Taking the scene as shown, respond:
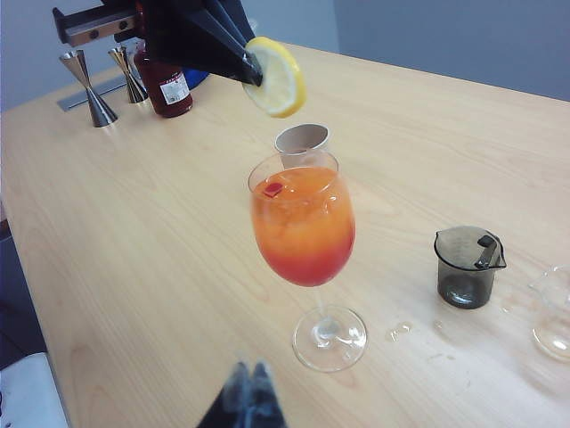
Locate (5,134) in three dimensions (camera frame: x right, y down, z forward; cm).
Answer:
(-72.4, -20.0, 103.3)

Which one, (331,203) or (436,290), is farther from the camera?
(436,290)

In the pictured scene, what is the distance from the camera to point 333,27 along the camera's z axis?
2211 mm

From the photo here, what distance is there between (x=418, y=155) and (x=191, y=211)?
0.35 metres

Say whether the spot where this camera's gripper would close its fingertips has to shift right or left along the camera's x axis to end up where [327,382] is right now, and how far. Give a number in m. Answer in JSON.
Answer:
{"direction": "right", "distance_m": 0.043}

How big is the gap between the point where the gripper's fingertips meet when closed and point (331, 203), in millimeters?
183

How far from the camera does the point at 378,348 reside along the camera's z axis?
1.266 ft

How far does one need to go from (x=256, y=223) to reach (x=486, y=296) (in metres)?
0.25

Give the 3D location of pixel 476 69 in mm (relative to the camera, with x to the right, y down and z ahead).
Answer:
(783, -602, 1708)

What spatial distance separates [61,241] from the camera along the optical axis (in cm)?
62.3

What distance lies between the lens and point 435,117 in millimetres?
692

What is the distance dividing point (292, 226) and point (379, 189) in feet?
1.08

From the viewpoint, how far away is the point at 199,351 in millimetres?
421

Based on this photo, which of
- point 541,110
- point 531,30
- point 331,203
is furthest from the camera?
point 531,30

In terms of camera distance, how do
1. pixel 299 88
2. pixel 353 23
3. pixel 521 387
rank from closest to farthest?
pixel 299 88 < pixel 521 387 < pixel 353 23

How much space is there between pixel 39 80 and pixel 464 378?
1436 millimetres

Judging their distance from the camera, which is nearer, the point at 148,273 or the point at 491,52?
the point at 148,273

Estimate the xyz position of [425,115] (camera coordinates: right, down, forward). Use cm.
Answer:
(23.3, -16.8, 70.1)

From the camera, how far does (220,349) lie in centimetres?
41.9

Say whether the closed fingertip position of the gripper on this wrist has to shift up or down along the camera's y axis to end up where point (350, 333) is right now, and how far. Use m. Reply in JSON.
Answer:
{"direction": "down", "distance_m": 0.082}

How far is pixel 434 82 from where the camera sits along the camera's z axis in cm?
79.1

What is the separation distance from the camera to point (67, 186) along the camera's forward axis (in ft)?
2.47

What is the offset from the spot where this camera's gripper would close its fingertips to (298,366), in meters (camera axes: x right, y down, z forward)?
(0.017, 0.109, 0.291)

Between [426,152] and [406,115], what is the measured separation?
0.12m

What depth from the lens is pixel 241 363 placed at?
401mm

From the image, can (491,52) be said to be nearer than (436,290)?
No

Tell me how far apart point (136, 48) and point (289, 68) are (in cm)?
71.5
